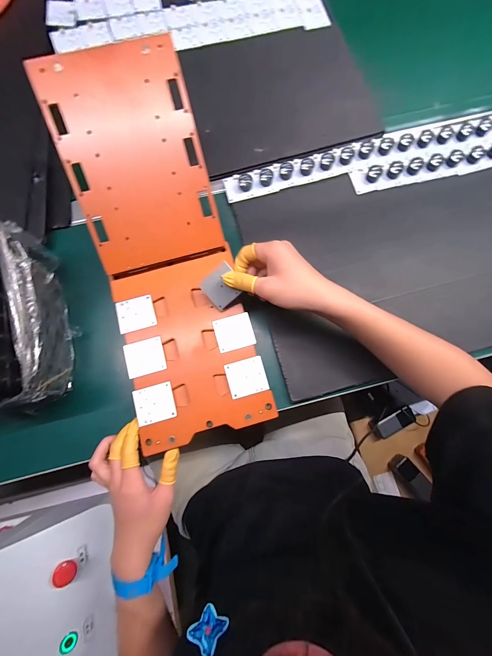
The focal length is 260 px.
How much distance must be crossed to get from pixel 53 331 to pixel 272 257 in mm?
282

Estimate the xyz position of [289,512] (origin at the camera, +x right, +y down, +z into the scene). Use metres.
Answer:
(0.071, 0.301, 0.430)

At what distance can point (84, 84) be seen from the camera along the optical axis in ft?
0.971

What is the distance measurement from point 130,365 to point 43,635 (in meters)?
0.385

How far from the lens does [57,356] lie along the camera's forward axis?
336mm

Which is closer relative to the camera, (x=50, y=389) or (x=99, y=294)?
(x=50, y=389)

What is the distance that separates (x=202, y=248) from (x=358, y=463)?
1.681ft

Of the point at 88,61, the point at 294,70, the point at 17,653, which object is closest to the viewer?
the point at 88,61

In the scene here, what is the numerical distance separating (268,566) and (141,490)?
0.796 feet

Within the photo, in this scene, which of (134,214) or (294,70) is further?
(294,70)

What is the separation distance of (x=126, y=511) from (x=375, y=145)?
623 mm

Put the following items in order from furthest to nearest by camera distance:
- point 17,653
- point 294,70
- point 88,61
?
point 294,70 > point 17,653 > point 88,61

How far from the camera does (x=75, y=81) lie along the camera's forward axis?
294mm

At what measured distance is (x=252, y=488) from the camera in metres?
0.449

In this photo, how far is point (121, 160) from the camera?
1.044 ft

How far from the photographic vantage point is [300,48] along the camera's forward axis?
0.479 metres

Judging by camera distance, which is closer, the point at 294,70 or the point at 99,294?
the point at 99,294

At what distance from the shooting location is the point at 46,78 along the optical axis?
0.288m

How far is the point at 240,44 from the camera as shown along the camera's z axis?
0.468m

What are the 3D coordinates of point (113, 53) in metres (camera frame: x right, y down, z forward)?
(-0.148, -0.306, 0.294)

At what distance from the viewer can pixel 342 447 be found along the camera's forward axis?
515mm

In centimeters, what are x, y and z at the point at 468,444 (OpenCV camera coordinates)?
(20.9, 10.9, 24.8)

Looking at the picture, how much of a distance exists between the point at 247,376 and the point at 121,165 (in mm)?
300
